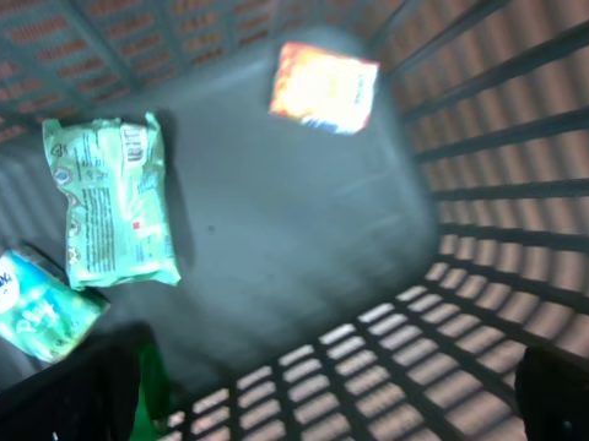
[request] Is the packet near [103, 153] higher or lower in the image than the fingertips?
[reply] Higher.
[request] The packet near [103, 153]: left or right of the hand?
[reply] Left.
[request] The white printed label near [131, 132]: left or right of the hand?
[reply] Left.
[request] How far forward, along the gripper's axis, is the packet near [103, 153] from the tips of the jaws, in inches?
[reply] Approximately 7.6 in.
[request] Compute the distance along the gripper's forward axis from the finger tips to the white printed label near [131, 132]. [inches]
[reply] Approximately 8.0 in.
